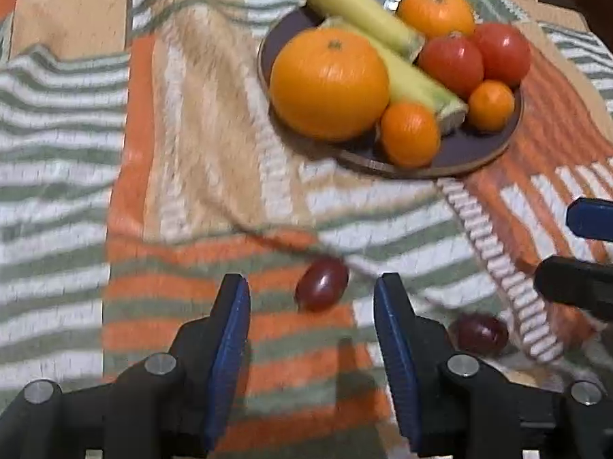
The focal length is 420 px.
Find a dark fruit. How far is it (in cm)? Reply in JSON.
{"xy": [322, 282], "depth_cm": 18.4}
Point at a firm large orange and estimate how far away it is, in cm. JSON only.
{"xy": [330, 83], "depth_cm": 20.7}
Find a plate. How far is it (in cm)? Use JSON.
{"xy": [466, 150], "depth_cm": 25.2}
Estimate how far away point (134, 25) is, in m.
0.309
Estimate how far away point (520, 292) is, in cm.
19.0
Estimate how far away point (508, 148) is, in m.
0.261
